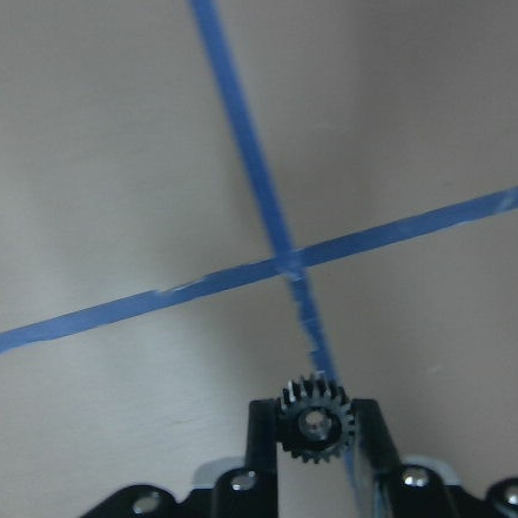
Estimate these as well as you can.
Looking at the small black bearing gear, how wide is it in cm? 2.1 cm.
